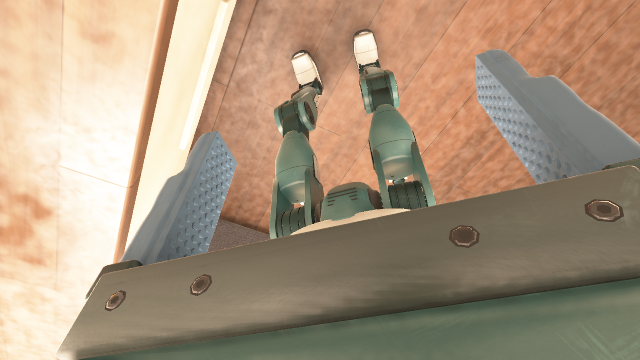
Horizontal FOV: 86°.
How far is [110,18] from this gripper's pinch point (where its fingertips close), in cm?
47.6

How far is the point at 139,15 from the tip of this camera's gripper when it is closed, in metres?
0.451

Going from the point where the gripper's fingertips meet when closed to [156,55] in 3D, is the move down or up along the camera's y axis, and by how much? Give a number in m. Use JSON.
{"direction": "up", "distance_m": 0.155}

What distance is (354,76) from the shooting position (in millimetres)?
1473

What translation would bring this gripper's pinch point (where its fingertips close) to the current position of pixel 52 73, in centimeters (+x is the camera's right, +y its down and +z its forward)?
(-41.3, -13.3, 37.0)

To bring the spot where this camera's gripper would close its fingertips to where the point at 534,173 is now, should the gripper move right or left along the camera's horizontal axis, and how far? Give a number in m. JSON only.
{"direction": "right", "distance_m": 0.054}

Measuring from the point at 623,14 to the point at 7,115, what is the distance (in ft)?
6.241

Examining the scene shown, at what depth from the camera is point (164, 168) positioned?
1131 millimetres

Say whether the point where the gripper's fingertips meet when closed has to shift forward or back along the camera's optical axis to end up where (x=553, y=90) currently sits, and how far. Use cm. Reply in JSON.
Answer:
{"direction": "back", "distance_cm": 5.1}

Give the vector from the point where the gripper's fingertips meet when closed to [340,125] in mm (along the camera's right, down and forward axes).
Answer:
(87, -229, 1475)

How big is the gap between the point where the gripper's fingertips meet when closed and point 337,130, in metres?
1.509

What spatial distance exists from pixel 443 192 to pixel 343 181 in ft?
1.824

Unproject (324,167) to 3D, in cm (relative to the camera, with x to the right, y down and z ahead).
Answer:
(2.3, -6.5, 178.3)

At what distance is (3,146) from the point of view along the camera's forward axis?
1.982 feet

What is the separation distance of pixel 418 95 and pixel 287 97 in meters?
0.582

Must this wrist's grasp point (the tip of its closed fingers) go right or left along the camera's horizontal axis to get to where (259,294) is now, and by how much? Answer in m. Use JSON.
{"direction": "left", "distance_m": 0.021}

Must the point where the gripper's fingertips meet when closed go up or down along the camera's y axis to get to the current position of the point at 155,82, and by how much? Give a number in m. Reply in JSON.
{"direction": "up", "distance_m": 0.126}

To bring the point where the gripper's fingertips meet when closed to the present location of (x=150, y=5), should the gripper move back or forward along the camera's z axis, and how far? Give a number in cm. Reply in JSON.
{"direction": "forward", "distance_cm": 31.0}

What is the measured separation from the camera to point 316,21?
4.377ft

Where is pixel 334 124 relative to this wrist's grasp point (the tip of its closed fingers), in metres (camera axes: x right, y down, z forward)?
(0.059, -0.233, 1.472)
